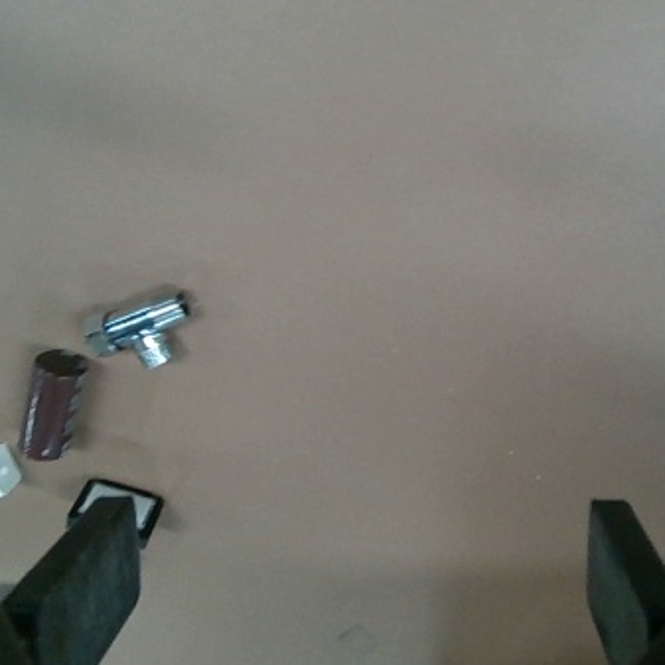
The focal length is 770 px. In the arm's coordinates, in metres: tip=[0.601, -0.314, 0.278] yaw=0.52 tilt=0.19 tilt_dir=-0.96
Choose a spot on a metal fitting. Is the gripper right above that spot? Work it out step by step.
Metal fitting: at (135, 328)
Going straight down, the gripper lands at: (382, 225)
Offset right in the picture ≈ -0.143 m
Offset up in the picture ≈ -0.053 m
Picture right, in the arm's axes = (cos(yaw), sin(yaw)) = (cos(0.52), sin(0.52)) = (0.868, 0.497)
Picture up, in the arm's axes = (-sin(yaw), cos(yaw)) = (-0.497, 0.868)
Move = offset right · picture right + offset up · picture up = -0.143 · (0.868, 0.497) + (-0.053) · (-0.497, 0.868) = (-0.098, -0.117) m
Goal = tip + move = (0.601, -0.314) + (-0.098, -0.117) = (0.503, -0.431) m
Distance to move = √((-0.098)² + (-0.117)²) = 0.153 m
Lined up (within 0.02 m)? 0.153 ≥ 0.02, so no
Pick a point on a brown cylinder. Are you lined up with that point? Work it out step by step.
Brown cylinder: at (60, 371)
Going straight down, the gripper lands at: (382, 225)
Offset right in the picture ≈ -0.190 m
Offset up in the picture ≈ -0.079 m
Picture right, in the arm's axes = (cos(yaw), sin(yaw)) = (cos(0.52), sin(0.52)) = (0.868, 0.497)
Picture up, in the arm's axes = (-sin(yaw), cos(yaw)) = (-0.497, 0.868)
Move = offset right · picture right + offset up · picture up = -0.190 · (0.868, 0.497) + (-0.079) · (-0.497, 0.868) = (-0.126, -0.163) m
Goal = tip + move = (0.601, -0.314) + (-0.126, -0.163) = (0.475, -0.477) m
Distance to move = √((-0.126)² + (-0.163)²) = 0.206 m
Lined up (within 0.02 m)? 0.206 ≥ 0.02, so no
